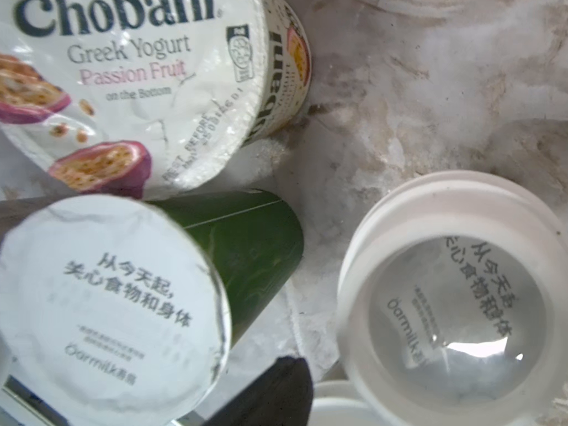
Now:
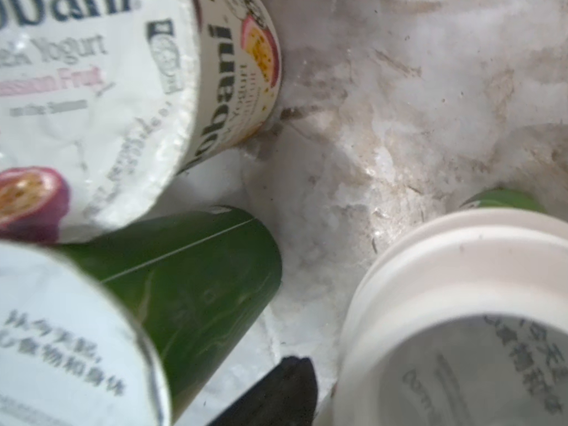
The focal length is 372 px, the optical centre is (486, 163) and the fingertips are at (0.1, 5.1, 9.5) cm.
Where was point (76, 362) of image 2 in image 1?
[152, 298]
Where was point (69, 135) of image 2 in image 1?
[154, 115]
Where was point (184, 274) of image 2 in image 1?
[235, 233]
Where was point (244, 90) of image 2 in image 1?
[286, 85]
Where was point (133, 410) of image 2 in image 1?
[197, 338]
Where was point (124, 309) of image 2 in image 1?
[200, 249]
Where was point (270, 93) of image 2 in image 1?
[302, 91]
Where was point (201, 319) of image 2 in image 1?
[248, 269]
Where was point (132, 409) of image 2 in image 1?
[196, 337]
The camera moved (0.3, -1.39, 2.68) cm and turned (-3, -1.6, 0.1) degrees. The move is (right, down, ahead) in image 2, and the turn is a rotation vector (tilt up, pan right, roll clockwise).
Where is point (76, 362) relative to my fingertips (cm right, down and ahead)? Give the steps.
Same point in image 1: (152, 298)
Lens distortion: small
With the camera's turn undone = (152, 298) rotated by (3, 1.6, -0.1) degrees = (176, 274)
Parallax in x = 176 − 76 = 100 px
Pixels from centre = 176 − 486 = -310 px
Depth = (focal length × move right − pixels from centre × move ahead) ÷ parallax = (372 × 0.3 − (-310) × 2.68) ÷ 100 = (111.6 − (-830.8)) ÷ 100 = 942.4 ÷ 100 = 9.4 cm
Right of the camera ≈ -10.4 cm
Down from the camera ≈ 4.7 cm
Offset = (right, down, depth) − fingertips = (-10.4, 4.7, 9.4) − (0.1, 5.1, 9.5) = (-10.5, -0.4, -0.1) cm
Would the fingertips close on that exact spot? no
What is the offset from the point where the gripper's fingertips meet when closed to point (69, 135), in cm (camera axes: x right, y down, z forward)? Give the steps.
Same point in image 1: (154, 115)
Lens distortion: small
With the camera's turn undone = (154, 115) rotated by (3, 1.6, -0.1) degrees = (170, 97)
Parallax in x = 170 − 69 = 101 px
Pixels from centre = 170 − 486 = -316 px
Depth = (focal length × move right − pixels from centre × move ahead) ÷ parallax = (372 × 0.3 − (-316) × 2.68) ÷ 101 = (111.6 − (-846.88)) ÷ 101 = 958.48 ÷ 101 = 9.5 cm
Right of the camera = (x − centre x) × depth ÷ focal length = (69 − 486) × 9.5 ÷ 372 = -10.6 cm
Down from the camera = (y − centre y) × depth ÷ focal length = (135 − 163) × 9.5 ÷ 372 = -0.7 cm
Offset = (right, down, depth) − fingertips = (-10.6, -0.7, 9.5) − (0.1, 5.1, 9.5) = (-10.7, -5.8, 0.0) cm
Would the fingertips close on that exact spot? no
